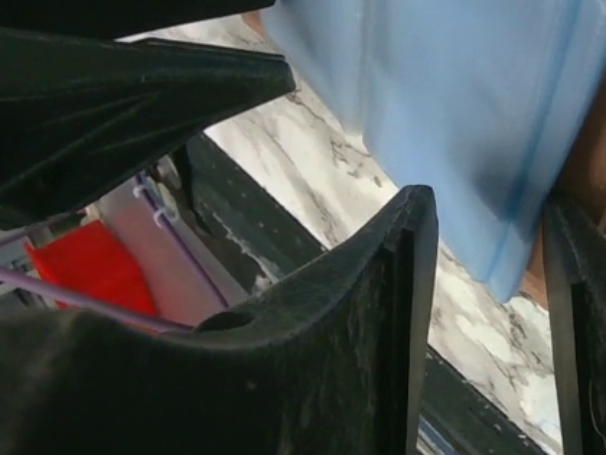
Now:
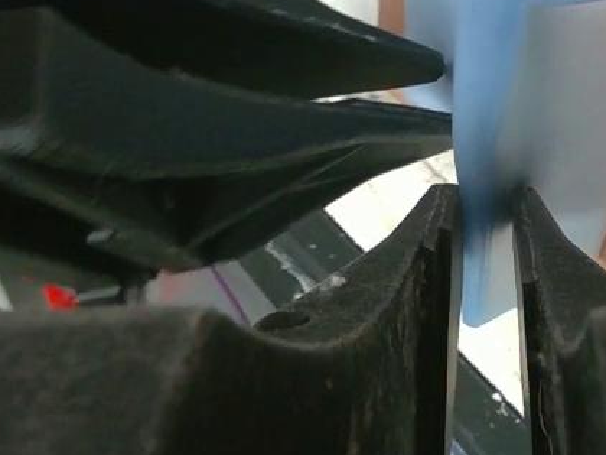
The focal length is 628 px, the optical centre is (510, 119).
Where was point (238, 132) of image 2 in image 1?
out of view
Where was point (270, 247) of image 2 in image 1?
[230, 233]
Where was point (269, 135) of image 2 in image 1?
[37, 48]
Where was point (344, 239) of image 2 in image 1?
[277, 208]
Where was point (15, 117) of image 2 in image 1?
out of view
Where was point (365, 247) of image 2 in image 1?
[294, 212]
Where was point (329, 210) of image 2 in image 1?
[265, 187]
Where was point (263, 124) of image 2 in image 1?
[30, 39]
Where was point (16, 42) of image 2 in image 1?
out of view
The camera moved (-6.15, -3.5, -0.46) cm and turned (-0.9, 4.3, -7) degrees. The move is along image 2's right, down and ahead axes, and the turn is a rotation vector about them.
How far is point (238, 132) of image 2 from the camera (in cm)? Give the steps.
Same point in image 1: out of view, so can't triangulate
Estimated depth ≈ 12.9 cm
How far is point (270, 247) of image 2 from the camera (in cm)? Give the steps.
Same point in image 1: (230, 233)
Lens distortion: small
Without the rotation = (230, 233) rotated by (0.9, -4.3, 7) degrees = (160, 188)
Parallax in x = 160 − 270 = -110 px
Pixels from centre = 160 − 510 = -350 px
Depth = (focal length × move right − pixels from centre × move ahead) / parallax = (628 × (-6.15) − (-350) × (-0.46)) / (-110) = (-3862.2 − 161) / (-110) = -4023.2 / (-110) = 36.6 cm
